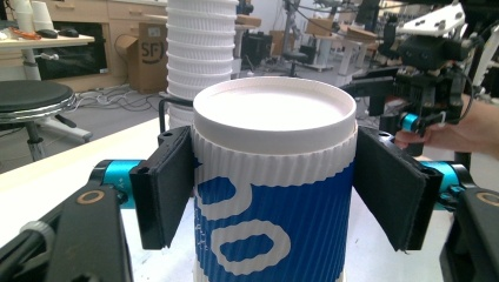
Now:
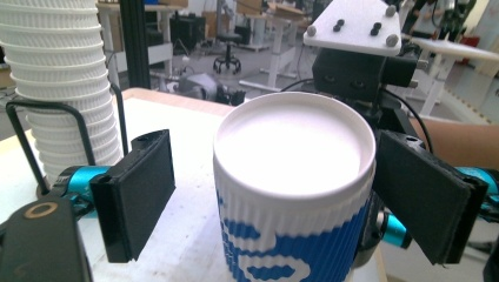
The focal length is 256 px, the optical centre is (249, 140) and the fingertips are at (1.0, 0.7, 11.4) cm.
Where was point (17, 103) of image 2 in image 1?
[166, 100]
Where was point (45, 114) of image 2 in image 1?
[185, 110]
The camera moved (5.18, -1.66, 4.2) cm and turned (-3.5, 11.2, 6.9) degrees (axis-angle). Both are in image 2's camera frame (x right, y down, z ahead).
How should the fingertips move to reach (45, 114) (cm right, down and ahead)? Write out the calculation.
Same point in image 1: (185, 110)
Lens distortion: small
With the camera's turn undone = (185, 110) rotated by (3.5, -11.2, -6.9) degrees = (123, 103)
Disparity in x = 123 - 45 = 78 px
Pixels from centre = 123 - 249 = -126 px
Depth = (focal length * move right - pixels from centre * move ahead) / disparity = (256 * 5.18 - (-126) * 4.2) / 78 = (1326.08 - (-529.2)) / 78 = 1855.28 / 78 = 23.8 cm
Right of the camera ≈ -19.2 cm
Down from the camera ≈ -2.5 cm
Offset = (right, down, depth) - fingertips = (-19.2, -2.5, 23.8) - (1.0, 0.7, 11.4) = (-20.2, -3.2, 12.4) cm
Between the fingers? no
